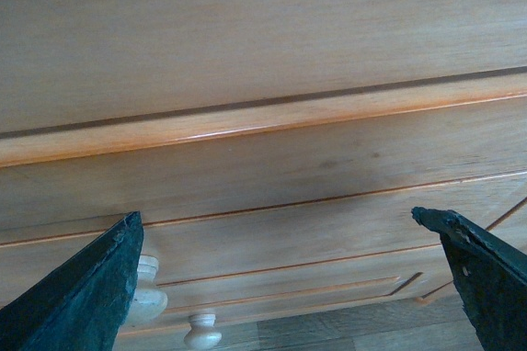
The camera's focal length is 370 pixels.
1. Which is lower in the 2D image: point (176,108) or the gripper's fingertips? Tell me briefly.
The gripper's fingertips are lower in the 2D image.
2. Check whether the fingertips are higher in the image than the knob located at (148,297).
Yes.
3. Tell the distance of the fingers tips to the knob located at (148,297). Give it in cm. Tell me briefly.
5.3 centimetres away.
